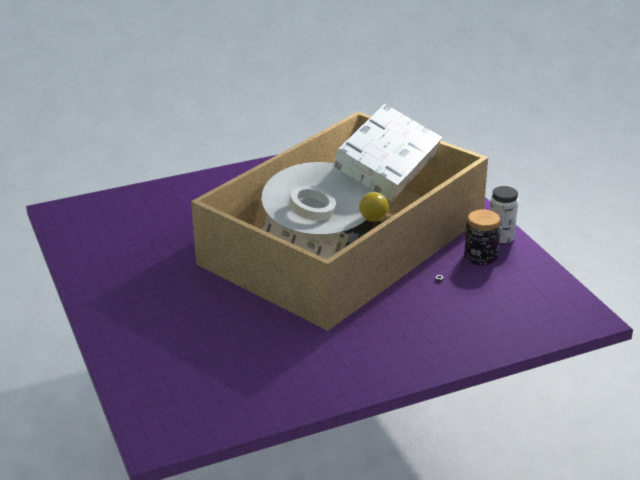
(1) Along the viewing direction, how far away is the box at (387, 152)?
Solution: about 8.4 ft
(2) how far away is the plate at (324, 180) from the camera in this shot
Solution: about 8.5 ft
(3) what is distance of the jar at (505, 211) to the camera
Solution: about 8.3 ft
